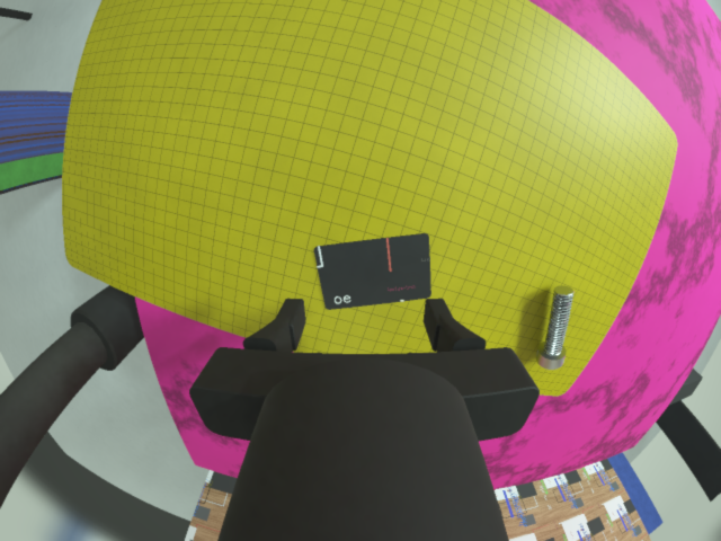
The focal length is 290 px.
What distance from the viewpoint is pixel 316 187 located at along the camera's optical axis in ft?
0.638

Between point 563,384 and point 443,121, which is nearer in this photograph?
point 443,121

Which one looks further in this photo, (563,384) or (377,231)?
(563,384)

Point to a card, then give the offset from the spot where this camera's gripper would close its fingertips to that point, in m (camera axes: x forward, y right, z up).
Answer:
(374, 271), offset (0.060, 0.008, 0.022)

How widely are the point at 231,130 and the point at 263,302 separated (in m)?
0.139

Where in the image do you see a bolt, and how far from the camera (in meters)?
[555,329], 0.218 meters

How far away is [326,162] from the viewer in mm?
188

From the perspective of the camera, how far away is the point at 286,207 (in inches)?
7.87

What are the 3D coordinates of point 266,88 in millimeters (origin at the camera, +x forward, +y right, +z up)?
(166, -66, 128)

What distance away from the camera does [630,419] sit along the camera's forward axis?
0.348 metres

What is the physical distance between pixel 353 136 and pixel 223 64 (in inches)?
4.56

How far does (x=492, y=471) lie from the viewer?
0.355 meters

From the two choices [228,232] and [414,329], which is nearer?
[228,232]

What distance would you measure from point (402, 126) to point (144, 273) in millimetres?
257

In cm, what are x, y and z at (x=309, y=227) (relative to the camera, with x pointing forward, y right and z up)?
(20.5, -3.7, 3.2)

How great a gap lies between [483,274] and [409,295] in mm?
64

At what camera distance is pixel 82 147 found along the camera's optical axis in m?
0.168

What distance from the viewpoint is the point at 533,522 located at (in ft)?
1.238

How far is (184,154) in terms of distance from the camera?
0.182 meters
